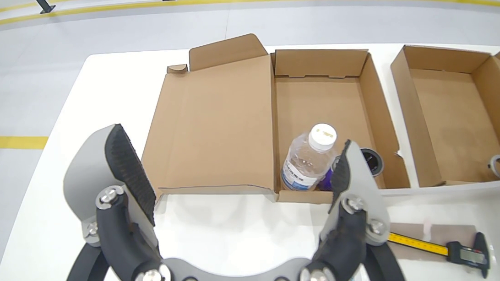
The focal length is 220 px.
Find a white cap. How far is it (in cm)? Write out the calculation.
Location: (323, 136)
Edge pixels: (315, 150), (328, 125)
Size in pixels = √((328 - 315)² + (150 - 125)²) = 28 px
Actual size ≈ 3.4 cm
Depth = focal length × actual size / size in pixels = 220 × 3.4 / 28 = 26.7 cm
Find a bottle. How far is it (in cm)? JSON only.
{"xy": [311, 154], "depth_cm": 28.5}
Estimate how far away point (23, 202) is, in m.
0.44
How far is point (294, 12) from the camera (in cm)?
194.6
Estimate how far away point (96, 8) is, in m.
2.22
